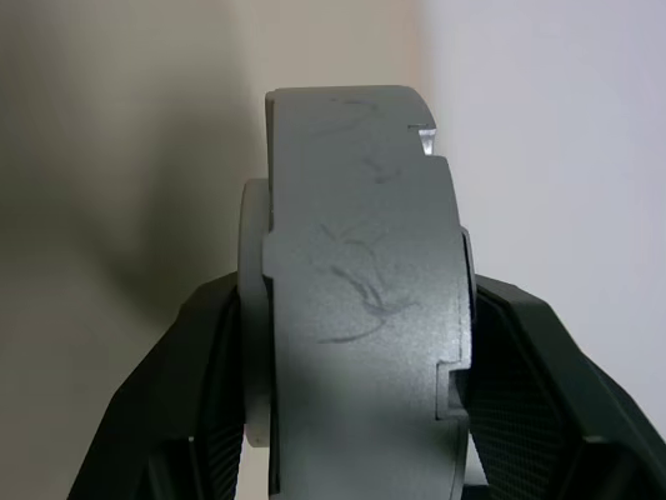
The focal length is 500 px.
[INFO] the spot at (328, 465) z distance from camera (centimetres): 7.3
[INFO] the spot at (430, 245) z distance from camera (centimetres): 7.6
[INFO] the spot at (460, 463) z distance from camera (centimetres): 7.5
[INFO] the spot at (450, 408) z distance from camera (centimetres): 7.3
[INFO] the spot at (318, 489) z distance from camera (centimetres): 7.4
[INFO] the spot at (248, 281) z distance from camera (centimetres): 7.7
